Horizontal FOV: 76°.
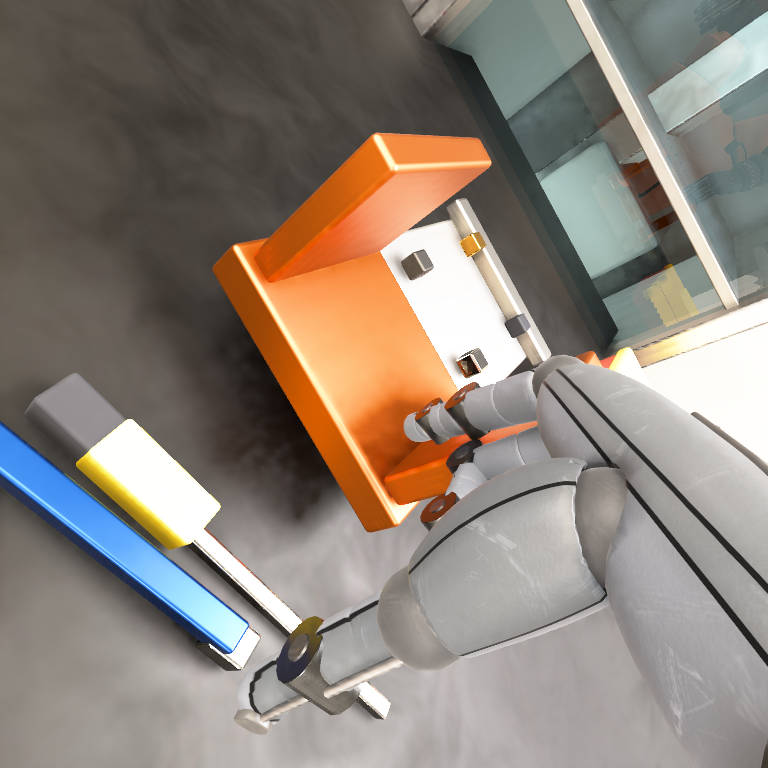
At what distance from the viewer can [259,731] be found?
4.28 inches

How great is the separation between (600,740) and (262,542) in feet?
1.11

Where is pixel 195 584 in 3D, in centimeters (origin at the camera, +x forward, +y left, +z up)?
(20.1, 7.7, -8.2)

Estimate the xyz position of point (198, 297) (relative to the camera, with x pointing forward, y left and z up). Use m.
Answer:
(0.275, 0.104, 0.048)

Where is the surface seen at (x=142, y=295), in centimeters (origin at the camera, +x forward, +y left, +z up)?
(25.2, 12.4, 4.5)

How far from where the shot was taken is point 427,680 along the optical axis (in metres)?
0.29

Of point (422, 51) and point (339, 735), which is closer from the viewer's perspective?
point (339, 735)

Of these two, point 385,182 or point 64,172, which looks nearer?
point 385,182

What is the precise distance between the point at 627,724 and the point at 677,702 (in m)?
0.48

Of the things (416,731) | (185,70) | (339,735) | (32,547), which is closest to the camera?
(32,547)

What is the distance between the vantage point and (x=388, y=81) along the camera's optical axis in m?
0.55

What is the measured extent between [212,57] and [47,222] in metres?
0.20

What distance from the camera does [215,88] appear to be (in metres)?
0.34

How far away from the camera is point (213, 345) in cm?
27.1

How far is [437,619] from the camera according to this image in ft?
0.27

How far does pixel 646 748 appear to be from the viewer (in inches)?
17.02

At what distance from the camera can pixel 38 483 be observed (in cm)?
18.0

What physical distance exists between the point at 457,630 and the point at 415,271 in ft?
0.94

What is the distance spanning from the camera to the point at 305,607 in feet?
0.83

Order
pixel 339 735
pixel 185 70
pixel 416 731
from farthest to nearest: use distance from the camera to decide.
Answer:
pixel 185 70
pixel 416 731
pixel 339 735

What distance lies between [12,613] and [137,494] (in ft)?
0.18

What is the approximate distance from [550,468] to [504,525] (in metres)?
0.01

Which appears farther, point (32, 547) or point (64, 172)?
point (64, 172)
